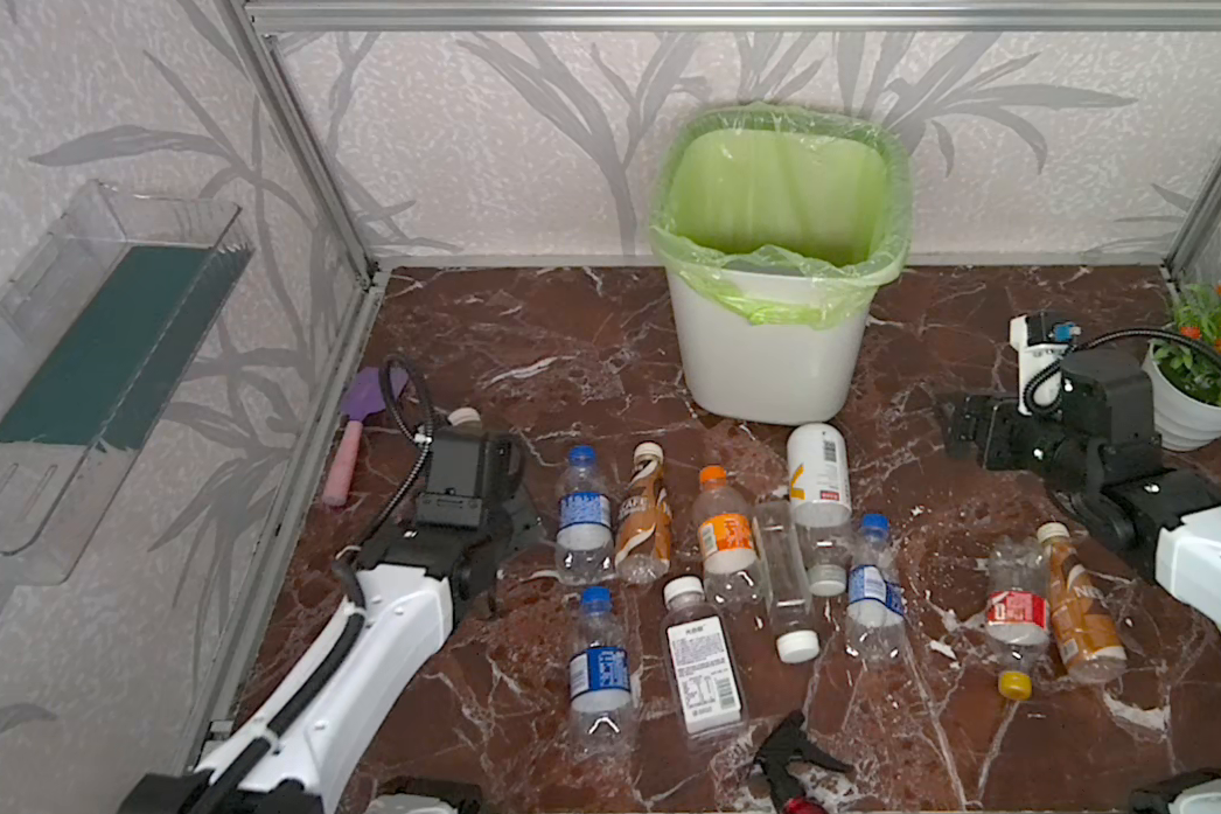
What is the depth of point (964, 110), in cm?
110.5
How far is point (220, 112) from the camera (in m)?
0.958
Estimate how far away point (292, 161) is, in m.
1.097
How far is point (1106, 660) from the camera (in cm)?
83.0
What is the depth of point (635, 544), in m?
0.895
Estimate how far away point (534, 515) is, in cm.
79.5
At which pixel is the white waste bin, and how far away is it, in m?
(738, 363), 0.975 m
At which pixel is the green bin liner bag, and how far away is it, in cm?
(792, 216), 106.3 cm
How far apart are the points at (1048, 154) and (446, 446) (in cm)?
87.8
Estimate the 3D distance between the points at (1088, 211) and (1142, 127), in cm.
14.8
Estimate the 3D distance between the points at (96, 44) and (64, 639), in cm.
52.4
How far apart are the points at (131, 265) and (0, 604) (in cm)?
30.2
